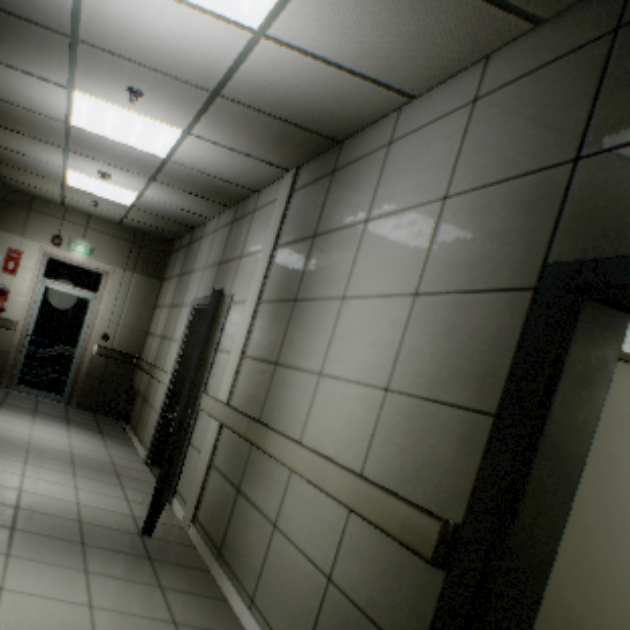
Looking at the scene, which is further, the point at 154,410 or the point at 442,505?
the point at 154,410

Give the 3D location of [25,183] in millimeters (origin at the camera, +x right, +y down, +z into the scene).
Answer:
(-4470, -2020, 9483)

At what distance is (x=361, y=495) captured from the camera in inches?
122

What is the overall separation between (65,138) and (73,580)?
475cm

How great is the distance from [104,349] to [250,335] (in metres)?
6.19

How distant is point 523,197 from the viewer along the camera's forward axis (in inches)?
113

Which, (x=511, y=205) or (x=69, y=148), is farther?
(x=69, y=148)

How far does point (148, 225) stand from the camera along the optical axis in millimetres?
10331

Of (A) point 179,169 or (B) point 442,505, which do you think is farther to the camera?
(A) point 179,169

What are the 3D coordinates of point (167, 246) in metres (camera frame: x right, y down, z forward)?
(-2.69, -1.20, 11.39)

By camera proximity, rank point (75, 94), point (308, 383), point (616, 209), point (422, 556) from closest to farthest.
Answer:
1. point (616, 209)
2. point (422, 556)
3. point (308, 383)
4. point (75, 94)

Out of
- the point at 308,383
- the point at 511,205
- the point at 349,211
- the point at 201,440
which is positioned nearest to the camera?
the point at 511,205

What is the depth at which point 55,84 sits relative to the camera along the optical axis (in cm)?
513

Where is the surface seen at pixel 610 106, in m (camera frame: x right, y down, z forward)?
(0.99, -0.71, 2.60)

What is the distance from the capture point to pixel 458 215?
10.7 feet

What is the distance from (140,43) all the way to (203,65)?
1.36 ft

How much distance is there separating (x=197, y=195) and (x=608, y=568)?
6034mm

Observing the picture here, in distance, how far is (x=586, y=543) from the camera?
8.52 feet

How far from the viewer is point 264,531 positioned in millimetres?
4042

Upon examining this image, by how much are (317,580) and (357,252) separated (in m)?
1.94

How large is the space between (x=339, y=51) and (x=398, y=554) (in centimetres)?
259

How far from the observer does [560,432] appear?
7.73 feet

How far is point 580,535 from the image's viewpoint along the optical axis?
2.58 m
